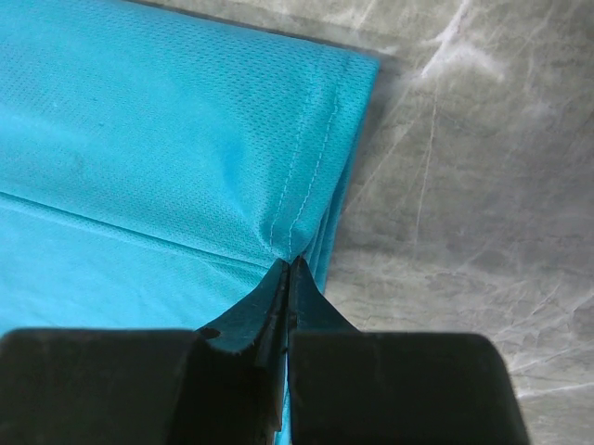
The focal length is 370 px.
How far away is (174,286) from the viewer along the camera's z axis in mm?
196

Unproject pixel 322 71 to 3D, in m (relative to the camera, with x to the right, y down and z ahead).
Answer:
(0.006, -0.048, 0.117)

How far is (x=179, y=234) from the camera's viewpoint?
0.171 meters

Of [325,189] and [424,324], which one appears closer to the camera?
[325,189]

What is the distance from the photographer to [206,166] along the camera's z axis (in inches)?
5.80

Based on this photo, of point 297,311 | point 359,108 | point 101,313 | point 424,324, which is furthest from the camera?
point 101,313

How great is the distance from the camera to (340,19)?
0.365 ft

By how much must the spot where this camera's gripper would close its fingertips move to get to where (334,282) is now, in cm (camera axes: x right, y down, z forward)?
(2.0, 1.1, 2.4)

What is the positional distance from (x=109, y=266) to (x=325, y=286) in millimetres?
120

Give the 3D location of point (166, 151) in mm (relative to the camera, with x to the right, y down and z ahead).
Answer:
(-56, -28, 148)

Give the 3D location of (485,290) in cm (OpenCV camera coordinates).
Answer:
(7.8, 3.0, 15.5)

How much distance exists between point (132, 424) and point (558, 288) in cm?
16.6

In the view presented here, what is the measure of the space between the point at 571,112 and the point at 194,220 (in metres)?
0.146

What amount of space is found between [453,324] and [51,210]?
207mm

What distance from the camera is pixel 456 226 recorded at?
0.142 m

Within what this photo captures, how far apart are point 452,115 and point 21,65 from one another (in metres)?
0.163

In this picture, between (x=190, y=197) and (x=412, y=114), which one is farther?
(x=190, y=197)

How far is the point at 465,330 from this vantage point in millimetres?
171

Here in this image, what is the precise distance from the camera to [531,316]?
0.157 m

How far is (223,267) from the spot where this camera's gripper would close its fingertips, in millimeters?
44

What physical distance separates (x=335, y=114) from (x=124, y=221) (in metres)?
0.116

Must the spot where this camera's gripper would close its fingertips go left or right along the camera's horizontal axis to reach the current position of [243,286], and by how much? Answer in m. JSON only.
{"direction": "left", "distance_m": 0.025}

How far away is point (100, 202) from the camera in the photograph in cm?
17.2

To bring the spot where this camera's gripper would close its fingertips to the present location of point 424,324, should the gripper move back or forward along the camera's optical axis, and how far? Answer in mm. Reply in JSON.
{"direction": "forward", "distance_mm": 26}

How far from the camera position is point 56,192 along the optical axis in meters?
0.175

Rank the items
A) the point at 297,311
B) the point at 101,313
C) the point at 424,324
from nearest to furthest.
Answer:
the point at 297,311
the point at 424,324
the point at 101,313

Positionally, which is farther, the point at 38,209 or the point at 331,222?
the point at 38,209
